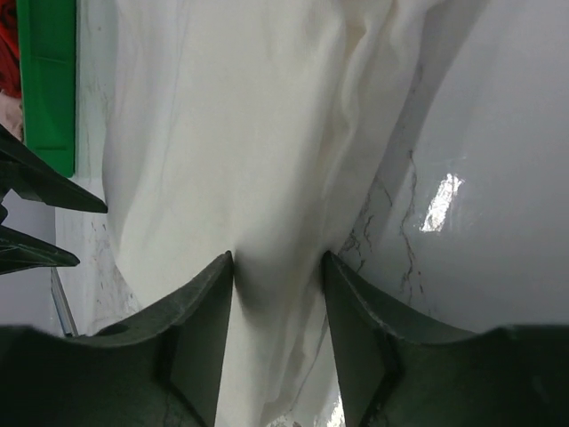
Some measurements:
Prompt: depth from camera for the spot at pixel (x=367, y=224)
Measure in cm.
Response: Roughly 13.8 centimeters.

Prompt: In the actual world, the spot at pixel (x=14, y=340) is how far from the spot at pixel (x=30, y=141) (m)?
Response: That's roughly 0.555 meters.

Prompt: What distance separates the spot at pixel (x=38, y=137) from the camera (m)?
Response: Looks like 0.478 meters.

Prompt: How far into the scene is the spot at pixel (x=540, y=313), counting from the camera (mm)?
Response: About 96 millimeters from the camera.

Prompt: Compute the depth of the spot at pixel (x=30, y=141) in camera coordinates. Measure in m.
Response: I'd say 0.473 meters.

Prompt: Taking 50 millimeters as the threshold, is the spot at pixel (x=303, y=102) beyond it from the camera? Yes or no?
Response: Yes.

